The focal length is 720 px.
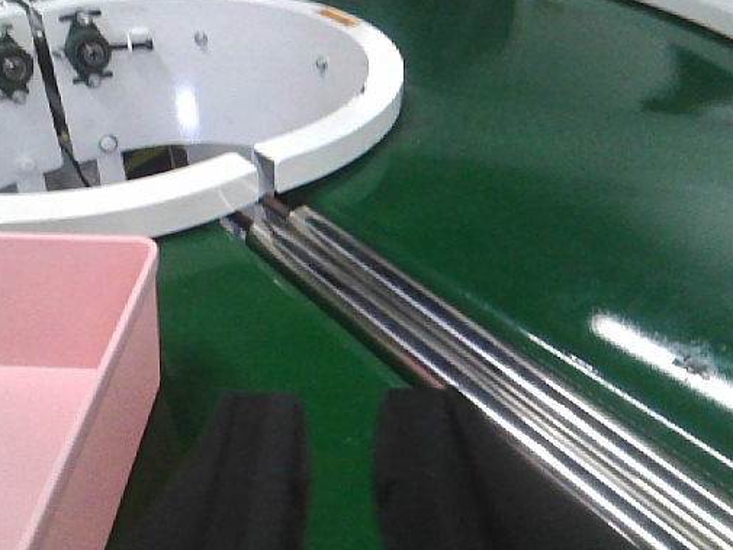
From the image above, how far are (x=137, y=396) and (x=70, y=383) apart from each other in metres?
0.073

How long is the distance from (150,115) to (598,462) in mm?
853

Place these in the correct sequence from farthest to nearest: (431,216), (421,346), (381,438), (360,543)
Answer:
(431,216) → (421,346) → (360,543) → (381,438)

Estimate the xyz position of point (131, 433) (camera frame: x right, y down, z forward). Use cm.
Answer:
(-12.6, 8.5, 38.6)

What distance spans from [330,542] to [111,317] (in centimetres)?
18.2

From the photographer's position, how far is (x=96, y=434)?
31.8 centimetres

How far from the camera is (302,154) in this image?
2.029 feet

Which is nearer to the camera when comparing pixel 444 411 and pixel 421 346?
pixel 444 411

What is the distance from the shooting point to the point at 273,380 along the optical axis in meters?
0.461

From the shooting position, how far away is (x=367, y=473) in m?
0.411

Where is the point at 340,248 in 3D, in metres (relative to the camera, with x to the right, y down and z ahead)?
(-0.021, -0.021, 0.577)

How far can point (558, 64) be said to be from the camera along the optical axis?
90.8 cm

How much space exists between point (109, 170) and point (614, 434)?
87.9cm

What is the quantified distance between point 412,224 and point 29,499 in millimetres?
356

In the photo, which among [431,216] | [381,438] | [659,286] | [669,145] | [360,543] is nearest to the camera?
[381,438]

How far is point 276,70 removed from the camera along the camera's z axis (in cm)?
99.7

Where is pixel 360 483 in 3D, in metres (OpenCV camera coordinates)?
(-0.003, 0.116, 0.403)

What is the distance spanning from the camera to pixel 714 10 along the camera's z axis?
1.018m

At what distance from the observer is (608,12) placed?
1.075 metres

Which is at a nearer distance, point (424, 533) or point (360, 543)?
point (424, 533)

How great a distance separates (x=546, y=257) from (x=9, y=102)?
0.744 meters

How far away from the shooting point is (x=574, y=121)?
774 mm

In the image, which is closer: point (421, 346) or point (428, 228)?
point (421, 346)
